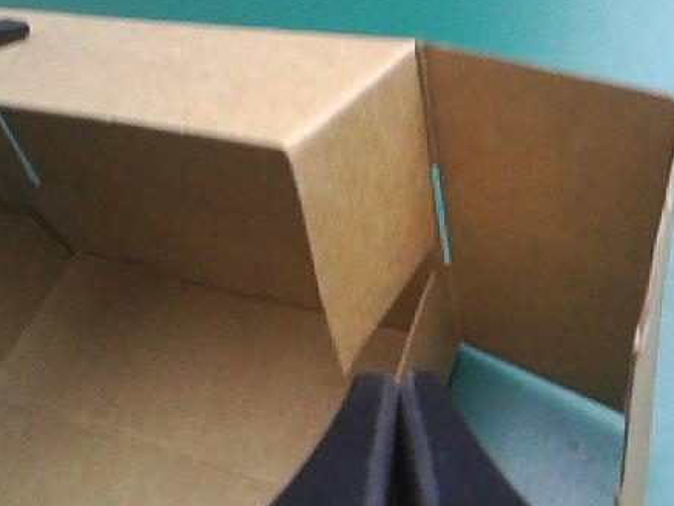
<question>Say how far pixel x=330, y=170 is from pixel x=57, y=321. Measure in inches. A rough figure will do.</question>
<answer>I get 13in.</answer>
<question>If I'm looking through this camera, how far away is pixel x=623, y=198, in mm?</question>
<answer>The depth is 272mm.</answer>
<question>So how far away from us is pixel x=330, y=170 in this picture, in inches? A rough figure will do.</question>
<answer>Maybe 10in.</answer>
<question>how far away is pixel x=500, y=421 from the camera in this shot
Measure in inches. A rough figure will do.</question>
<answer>Pixel x=500, y=421 sits about 15in away.</answer>
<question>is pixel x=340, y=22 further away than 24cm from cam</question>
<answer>yes</answer>
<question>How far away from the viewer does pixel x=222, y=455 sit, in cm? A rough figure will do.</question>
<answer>43cm or so.</answer>
